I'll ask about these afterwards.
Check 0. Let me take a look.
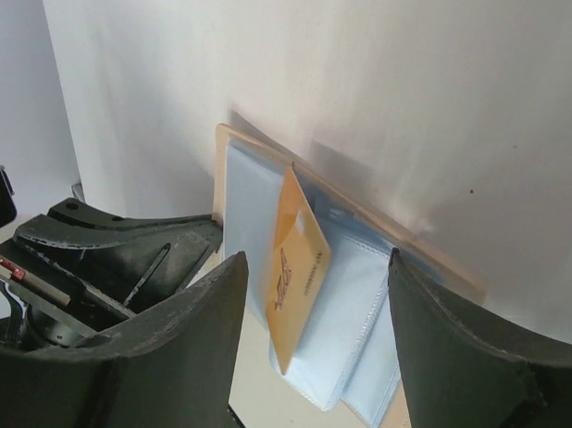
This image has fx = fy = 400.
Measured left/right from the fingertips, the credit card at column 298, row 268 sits 0.8 centimeters to the left.
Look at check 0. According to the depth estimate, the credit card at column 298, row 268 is 16.6 centimeters from the camera.
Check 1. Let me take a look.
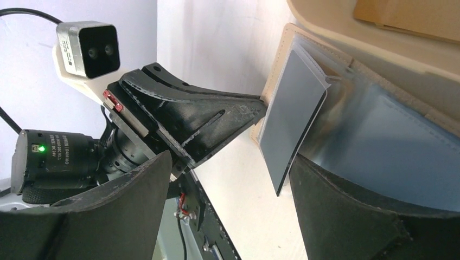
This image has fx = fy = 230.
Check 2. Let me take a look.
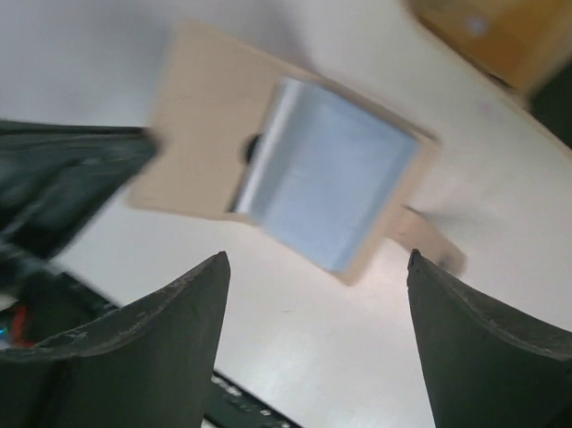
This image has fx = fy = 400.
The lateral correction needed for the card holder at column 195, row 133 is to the left.
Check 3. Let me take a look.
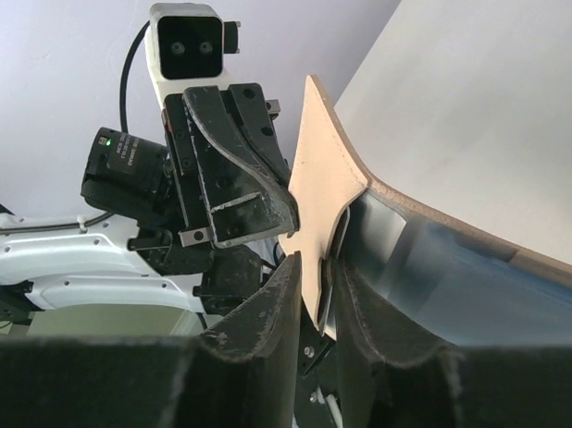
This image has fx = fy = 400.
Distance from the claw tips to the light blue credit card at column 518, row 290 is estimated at 6.8 centimeters.
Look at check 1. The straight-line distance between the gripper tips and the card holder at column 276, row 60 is 8.4 centimeters.
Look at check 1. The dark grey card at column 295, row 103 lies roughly 5.3 centimeters from the fingertips.
